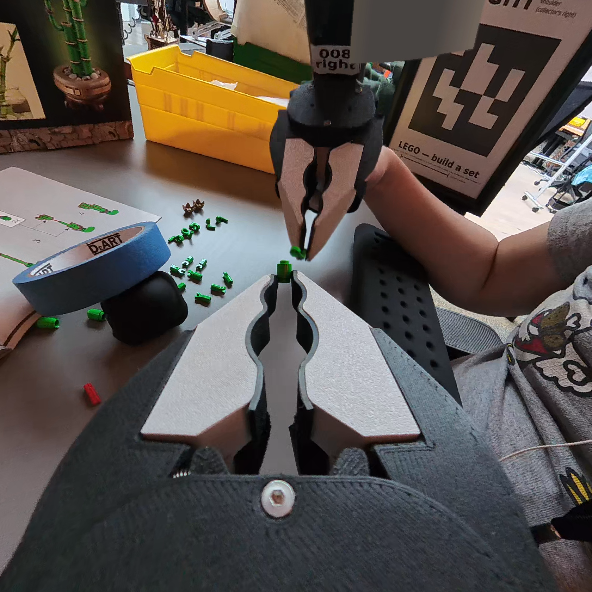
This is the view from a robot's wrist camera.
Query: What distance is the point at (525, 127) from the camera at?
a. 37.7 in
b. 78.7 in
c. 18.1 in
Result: c.
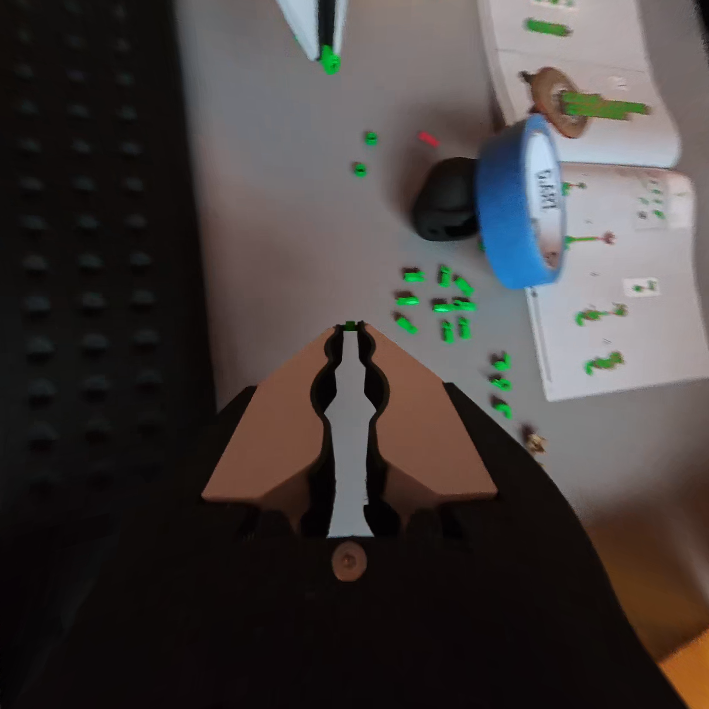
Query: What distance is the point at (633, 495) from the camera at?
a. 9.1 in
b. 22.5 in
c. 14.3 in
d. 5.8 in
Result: a.
